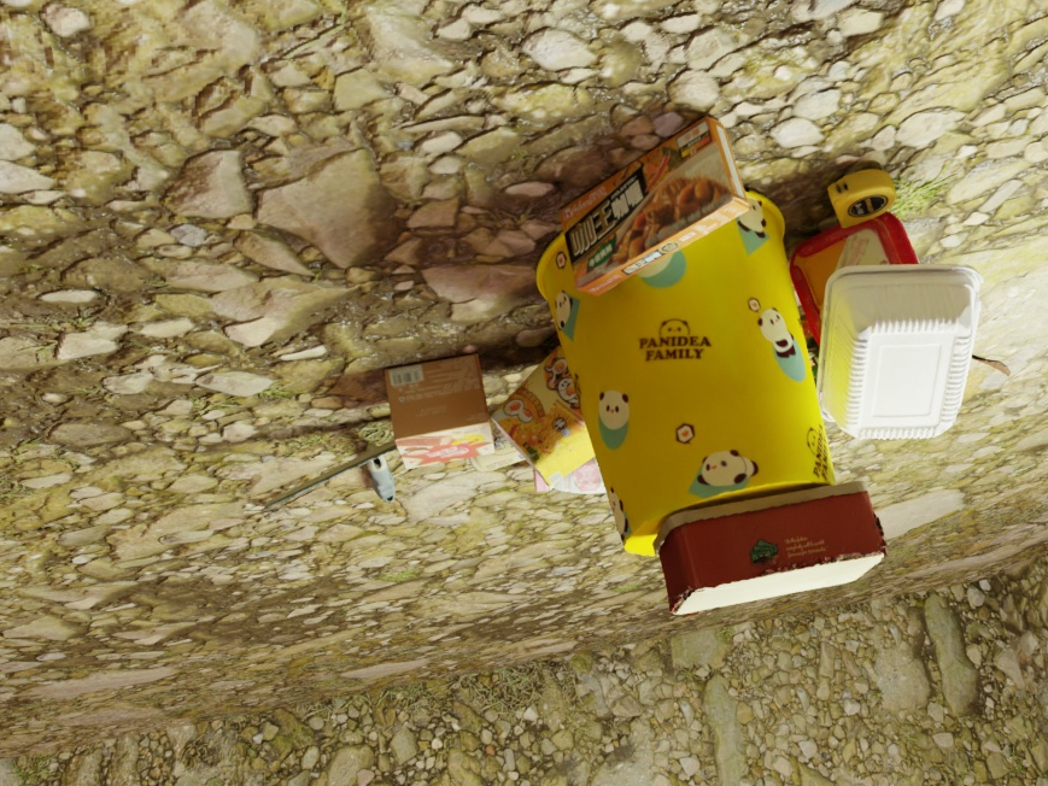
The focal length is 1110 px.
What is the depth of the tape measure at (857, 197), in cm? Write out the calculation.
Endpoints: (832, 207), (893, 182)
Physical size ≈ 5.7 cm
Apparent size = √((893 - 832)² + (207 - 182)²) = 66 px
Depth = focal length × physical size / apparent size = 1110 × 5.7 / 66 = 95.9 cm
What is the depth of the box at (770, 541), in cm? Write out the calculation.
Endpoints: (661, 566), (881, 523)
Physical size ≈ 17.6 cm
Apparent size = √((881 - 661)² + (566 - 523)²) = 224 px
Depth = focal length × physical size / apparent size = 1110 × 17.6 / 224 = 87.2 cm
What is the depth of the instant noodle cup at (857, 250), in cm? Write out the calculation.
Endpoints: (799, 304), (901, 222)
Physical size ≈ 12.5 cm
Apparent size = √((901 - 799)² + (304 - 222)²) = 131 px
Depth = focal length × physical size / apparent size = 1110 × 12.5 / 131 = 105.9 cm
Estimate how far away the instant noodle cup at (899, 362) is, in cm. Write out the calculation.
Endpoints: (899, 264), (899, 439)
Physical size ≈ 15.4 cm
Apparent size = 439 - 264 = 175 px
Depth = focal length × physical size / apparent size = 1110 × 15.4 / 175 = 97.7 cm
